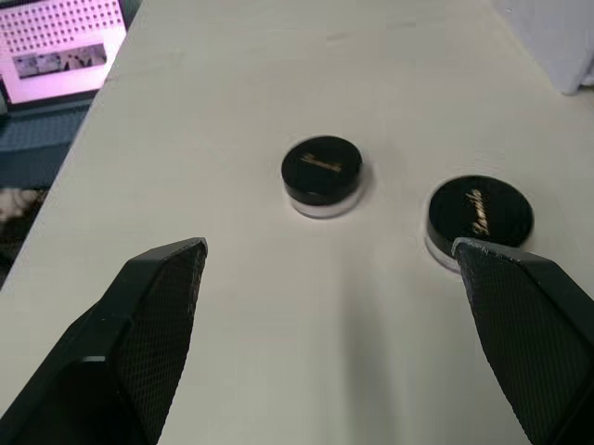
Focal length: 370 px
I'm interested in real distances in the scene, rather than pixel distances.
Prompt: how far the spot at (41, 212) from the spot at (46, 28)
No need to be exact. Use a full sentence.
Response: Measured point to point, the spot at (41, 212) and the spot at (46, 28) are 32 inches apart.

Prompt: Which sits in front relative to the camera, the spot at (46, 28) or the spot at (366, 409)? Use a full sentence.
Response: Of the spot at (46, 28) and the spot at (366, 409), nearest the camera position is the spot at (366, 409).

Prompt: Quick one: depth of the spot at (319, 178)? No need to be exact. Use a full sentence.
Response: Measured from the camera, the spot at (319, 178) is 9 inches away.

